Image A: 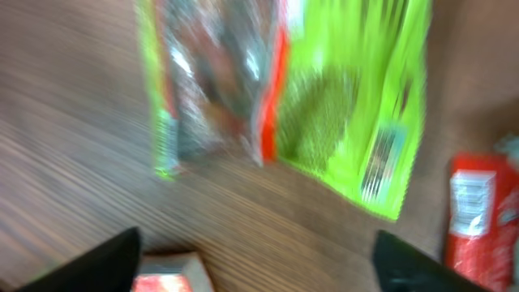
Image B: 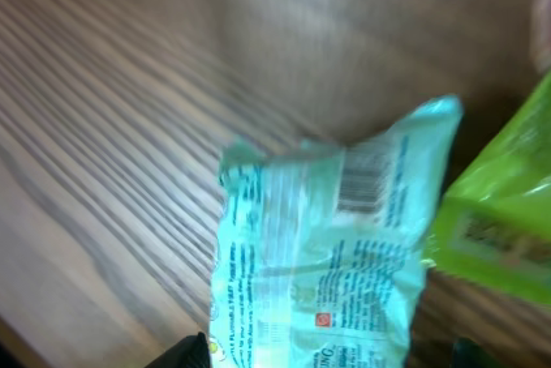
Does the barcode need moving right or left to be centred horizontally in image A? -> Left
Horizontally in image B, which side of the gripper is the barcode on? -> Right
